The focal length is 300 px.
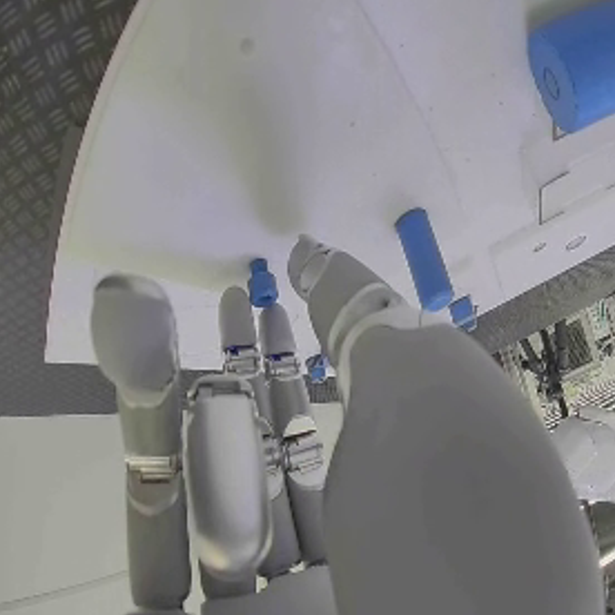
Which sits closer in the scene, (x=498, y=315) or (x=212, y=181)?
(x=212, y=181)

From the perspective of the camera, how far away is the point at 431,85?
0.096m

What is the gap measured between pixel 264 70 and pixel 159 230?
69 mm

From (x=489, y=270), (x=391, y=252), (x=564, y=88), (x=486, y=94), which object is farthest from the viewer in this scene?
(x=489, y=270)

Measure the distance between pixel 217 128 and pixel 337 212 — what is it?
0.221ft

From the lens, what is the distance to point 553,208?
5.45 inches

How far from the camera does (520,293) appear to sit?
0.978ft

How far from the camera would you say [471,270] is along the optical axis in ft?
0.737

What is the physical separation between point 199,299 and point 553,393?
0.885 meters

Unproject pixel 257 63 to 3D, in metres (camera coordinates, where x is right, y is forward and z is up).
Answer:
(-0.016, 0.081, 0.058)

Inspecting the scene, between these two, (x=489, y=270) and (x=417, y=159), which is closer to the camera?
(x=417, y=159)

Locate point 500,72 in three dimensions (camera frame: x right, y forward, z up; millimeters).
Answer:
(68, 90, 76)

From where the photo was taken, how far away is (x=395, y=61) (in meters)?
0.087

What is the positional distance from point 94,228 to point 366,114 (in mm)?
108

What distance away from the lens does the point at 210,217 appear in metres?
0.126

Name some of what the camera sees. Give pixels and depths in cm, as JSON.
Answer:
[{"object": "small blue peg", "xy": [259, 272], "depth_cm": 14.4}]

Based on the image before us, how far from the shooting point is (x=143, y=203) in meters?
0.109

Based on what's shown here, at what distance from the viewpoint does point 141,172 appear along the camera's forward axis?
0.098 meters
